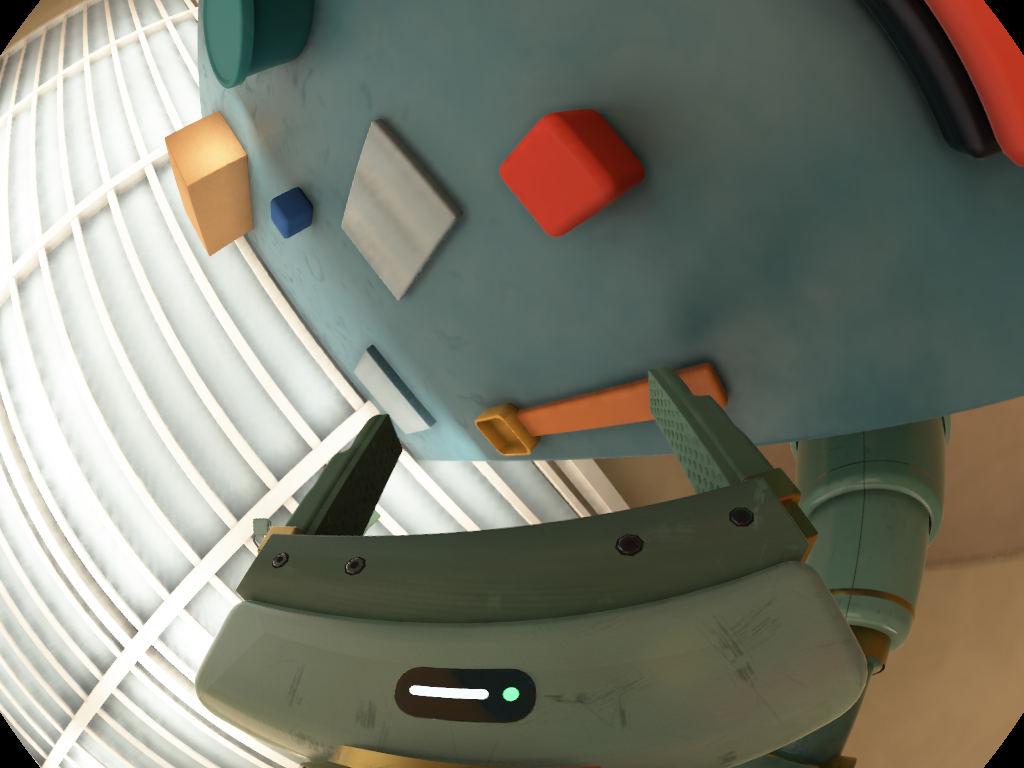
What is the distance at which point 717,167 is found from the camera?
96 mm

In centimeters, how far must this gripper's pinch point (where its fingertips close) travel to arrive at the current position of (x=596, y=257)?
7.7

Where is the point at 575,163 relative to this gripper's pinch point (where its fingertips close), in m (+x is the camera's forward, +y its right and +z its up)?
(-0.056, 0.017, 0.079)

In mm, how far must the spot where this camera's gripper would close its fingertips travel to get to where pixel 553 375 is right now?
84

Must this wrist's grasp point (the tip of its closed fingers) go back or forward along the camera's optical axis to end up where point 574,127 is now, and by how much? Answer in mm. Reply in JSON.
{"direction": "back", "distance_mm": 59}

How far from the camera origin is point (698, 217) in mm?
113

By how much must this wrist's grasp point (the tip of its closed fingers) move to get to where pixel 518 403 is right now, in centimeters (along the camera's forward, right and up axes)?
(12.8, 0.2, -0.3)

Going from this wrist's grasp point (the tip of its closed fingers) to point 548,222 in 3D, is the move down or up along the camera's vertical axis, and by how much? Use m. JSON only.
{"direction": "up", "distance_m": 0.068}

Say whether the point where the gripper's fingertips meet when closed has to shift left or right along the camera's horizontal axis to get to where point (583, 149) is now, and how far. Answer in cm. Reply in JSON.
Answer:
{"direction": "right", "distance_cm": 1.9}

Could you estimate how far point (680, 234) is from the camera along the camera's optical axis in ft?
0.401

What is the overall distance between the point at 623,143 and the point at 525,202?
0.043 metres

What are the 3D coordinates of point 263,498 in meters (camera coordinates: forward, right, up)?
(0.463, -0.389, -0.179)

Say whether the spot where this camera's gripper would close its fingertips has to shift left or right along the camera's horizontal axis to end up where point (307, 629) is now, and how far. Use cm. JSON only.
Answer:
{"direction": "left", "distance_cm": 3.7}

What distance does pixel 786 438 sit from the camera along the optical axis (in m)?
0.142

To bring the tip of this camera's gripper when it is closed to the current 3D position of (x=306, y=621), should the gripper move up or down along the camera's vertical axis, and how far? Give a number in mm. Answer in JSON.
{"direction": "down", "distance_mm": 29}

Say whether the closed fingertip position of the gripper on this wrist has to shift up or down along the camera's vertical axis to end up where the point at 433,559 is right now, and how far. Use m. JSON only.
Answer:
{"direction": "down", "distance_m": 0.019}

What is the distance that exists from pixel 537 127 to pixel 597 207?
32mm

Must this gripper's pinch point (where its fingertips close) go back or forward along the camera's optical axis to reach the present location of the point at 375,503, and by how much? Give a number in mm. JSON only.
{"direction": "back", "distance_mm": 25}

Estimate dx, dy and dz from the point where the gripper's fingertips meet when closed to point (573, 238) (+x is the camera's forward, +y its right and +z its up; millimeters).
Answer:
(3, 25, 78)

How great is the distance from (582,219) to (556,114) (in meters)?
0.037
